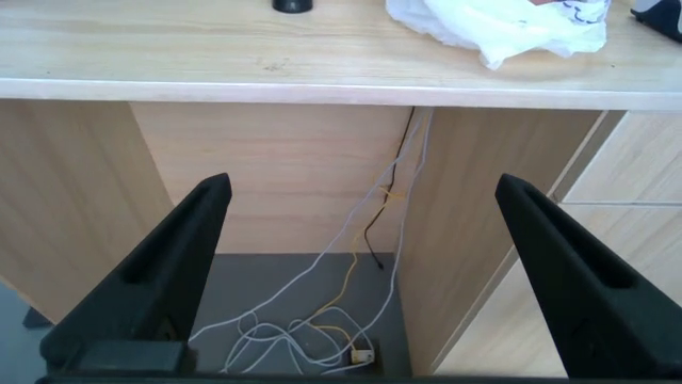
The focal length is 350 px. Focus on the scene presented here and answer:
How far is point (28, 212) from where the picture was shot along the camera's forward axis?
0.563 metres

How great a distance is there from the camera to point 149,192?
0.926 m

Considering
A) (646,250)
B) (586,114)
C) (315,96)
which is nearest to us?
(315,96)

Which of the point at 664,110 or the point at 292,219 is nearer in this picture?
the point at 664,110

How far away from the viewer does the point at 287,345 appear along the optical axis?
1070mm

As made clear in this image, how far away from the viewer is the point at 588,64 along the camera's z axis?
34.9 centimetres

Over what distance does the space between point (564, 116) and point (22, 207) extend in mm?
785

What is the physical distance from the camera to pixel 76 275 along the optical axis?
0.671m

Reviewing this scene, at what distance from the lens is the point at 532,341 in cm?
73.7

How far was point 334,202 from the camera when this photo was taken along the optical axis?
1084mm

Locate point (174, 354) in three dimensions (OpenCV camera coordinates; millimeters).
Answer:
(-31, 29, 66)

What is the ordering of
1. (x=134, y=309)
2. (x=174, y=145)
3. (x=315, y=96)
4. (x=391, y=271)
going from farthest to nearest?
(x=391, y=271) > (x=174, y=145) > (x=315, y=96) > (x=134, y=309)

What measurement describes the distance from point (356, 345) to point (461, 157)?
2.246 feet

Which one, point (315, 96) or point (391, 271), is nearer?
point (315, 96)

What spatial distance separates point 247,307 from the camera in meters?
1.133

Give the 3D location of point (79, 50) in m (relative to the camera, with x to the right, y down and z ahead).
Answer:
(-0.251, -0.148, 0.341)

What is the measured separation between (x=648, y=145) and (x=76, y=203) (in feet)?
2.907

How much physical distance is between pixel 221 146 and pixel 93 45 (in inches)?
22.65

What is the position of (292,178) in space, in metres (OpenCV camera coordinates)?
(-0.126, -0.065, 1.011)

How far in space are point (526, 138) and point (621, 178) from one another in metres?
0.120

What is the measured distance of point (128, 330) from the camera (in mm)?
70

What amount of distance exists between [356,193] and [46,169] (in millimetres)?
721
